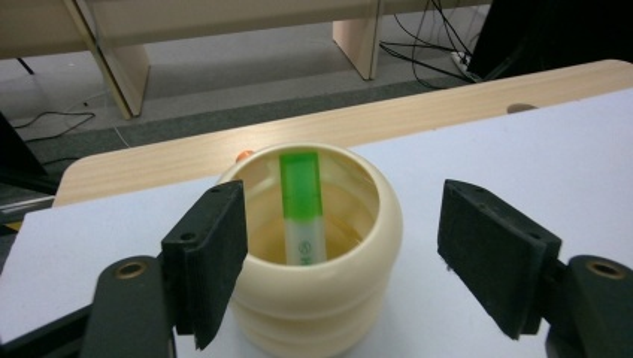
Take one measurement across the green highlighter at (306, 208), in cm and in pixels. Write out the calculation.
Actual size ≈ 2.2 cm
Opposite edges: (284, 210), (321, 207)
Size in the image = √((321 - 284)² + (210 - 207)²) = 37 px
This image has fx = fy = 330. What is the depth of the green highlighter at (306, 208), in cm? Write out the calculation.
Depth = focal length · actual size / size in the image = 330 · 2.2 / 37 = 19.6 cm
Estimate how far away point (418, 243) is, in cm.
25.7
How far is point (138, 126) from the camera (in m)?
1.48
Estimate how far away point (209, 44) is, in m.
2.08
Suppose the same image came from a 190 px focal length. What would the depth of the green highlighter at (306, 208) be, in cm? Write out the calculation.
Depth = focal length · actual size / size in the image = 190 · 2.2 / 37 = 11.3 cm
